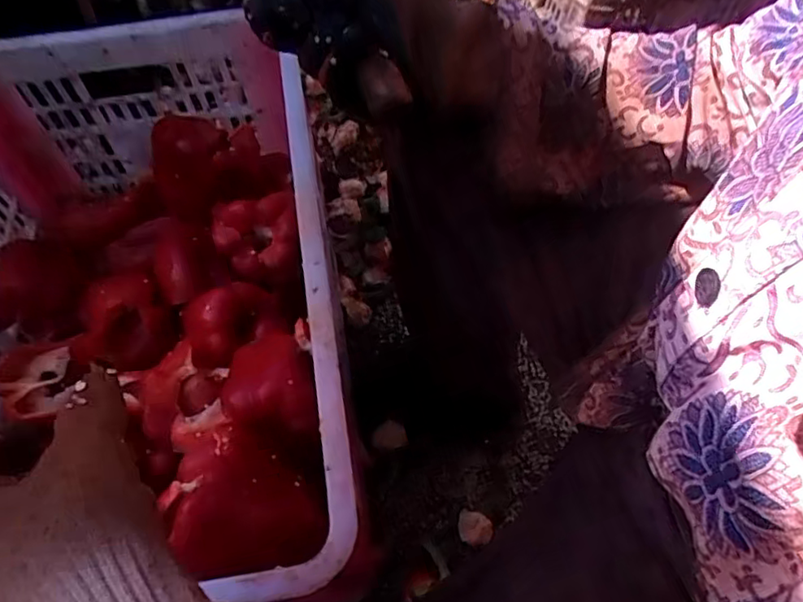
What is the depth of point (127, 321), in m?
0.535
